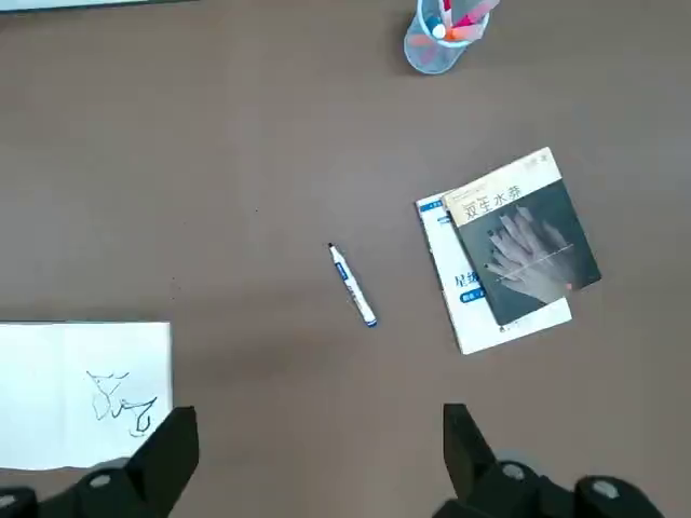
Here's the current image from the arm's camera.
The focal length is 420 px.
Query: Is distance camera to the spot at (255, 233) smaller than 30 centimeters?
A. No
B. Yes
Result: A.
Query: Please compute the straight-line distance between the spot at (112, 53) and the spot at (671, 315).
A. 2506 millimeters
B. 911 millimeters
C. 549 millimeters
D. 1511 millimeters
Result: B.
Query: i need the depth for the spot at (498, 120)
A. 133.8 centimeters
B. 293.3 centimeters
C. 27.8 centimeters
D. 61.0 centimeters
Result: D.
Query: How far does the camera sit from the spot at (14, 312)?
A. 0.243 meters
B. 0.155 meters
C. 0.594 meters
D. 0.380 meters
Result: C.
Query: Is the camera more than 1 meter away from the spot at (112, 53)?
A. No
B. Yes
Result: A.
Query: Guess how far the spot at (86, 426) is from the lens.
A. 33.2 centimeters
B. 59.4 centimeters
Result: B.
